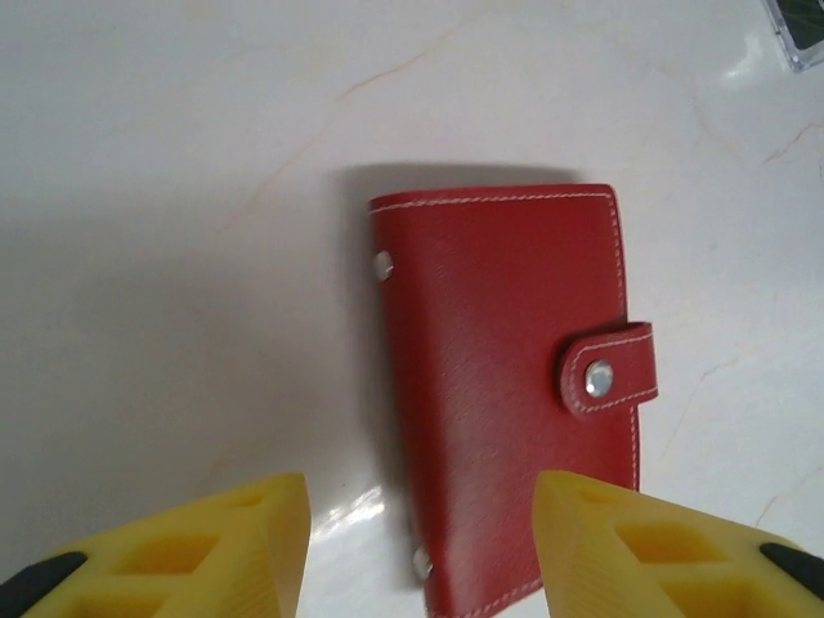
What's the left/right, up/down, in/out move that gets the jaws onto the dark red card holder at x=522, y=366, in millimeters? Travel 25 millimetres to the right, 4 millimetres up and 38 millimetres forward.
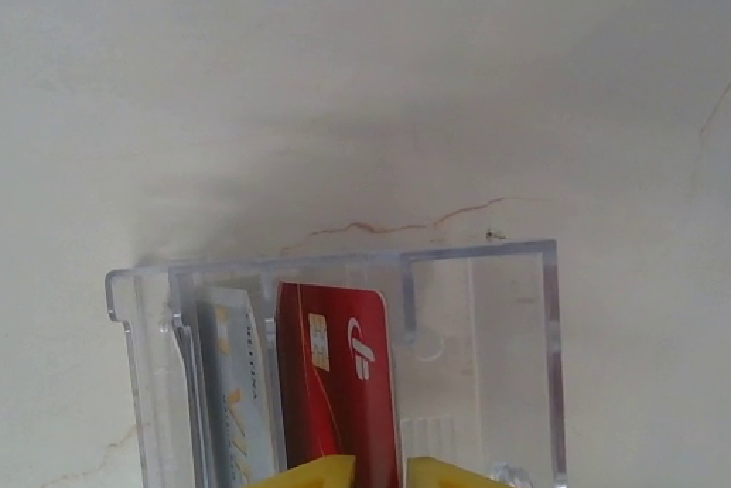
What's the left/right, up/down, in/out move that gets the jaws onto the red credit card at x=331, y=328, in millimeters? Travel 9 millimetres to the left, 20 millimetres up and 16 millimetres forward.
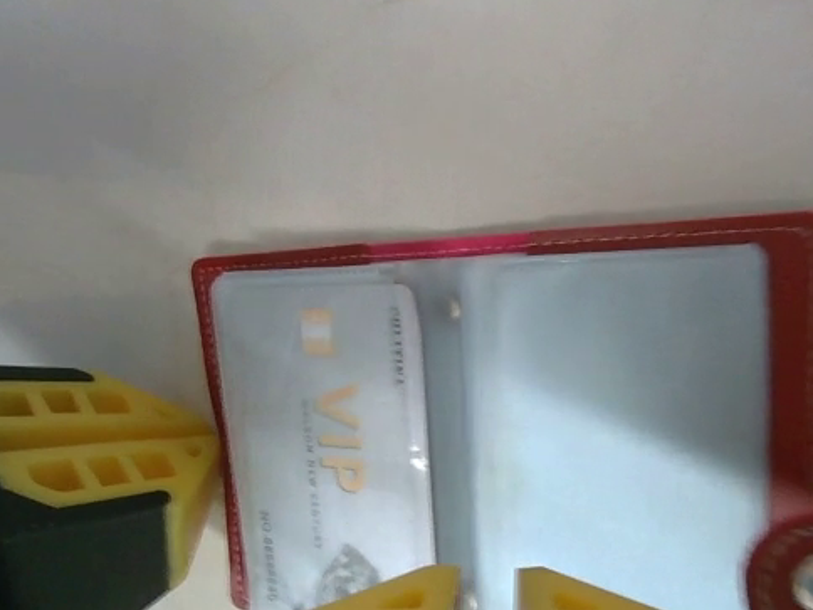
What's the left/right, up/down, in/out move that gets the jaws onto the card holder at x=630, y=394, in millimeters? Travel 30 millimetres to the right, 3 millimetres up and 53 millimetres forward.
